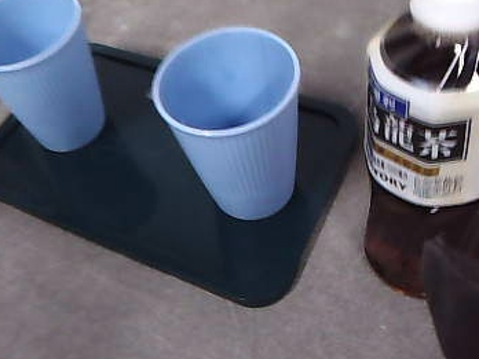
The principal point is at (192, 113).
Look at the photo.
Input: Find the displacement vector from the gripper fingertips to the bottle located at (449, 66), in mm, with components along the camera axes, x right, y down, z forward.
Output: (99, -48, 119)
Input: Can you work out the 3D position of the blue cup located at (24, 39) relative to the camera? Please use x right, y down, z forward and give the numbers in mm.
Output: (-123, -54, 453)
